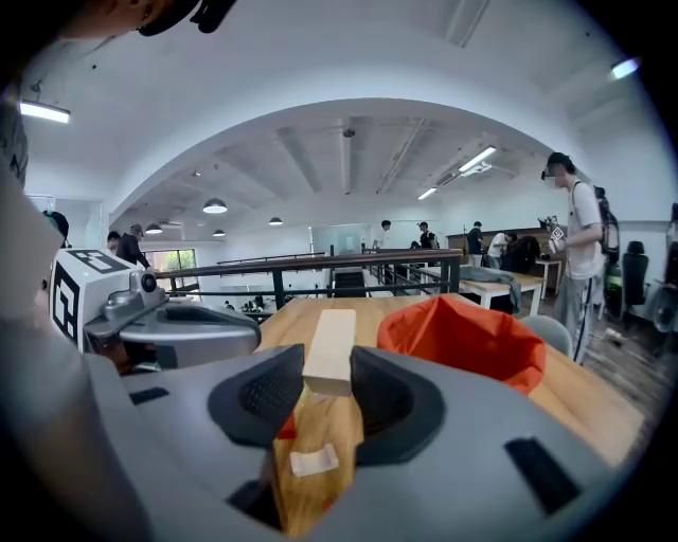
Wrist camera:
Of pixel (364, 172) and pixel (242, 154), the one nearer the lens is pixel (242, 154).
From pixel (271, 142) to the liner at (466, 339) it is 13.5ft.
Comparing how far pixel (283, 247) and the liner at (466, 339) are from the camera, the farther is pixel (283, 247).
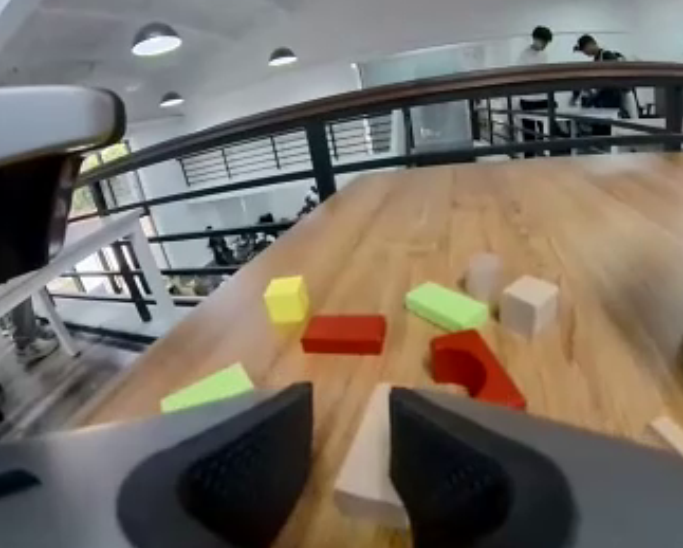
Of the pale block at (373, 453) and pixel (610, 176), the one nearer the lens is the pale block at (373, 453).
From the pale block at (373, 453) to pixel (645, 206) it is 1.6ft.
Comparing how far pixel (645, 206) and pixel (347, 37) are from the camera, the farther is pixel (347, 37).
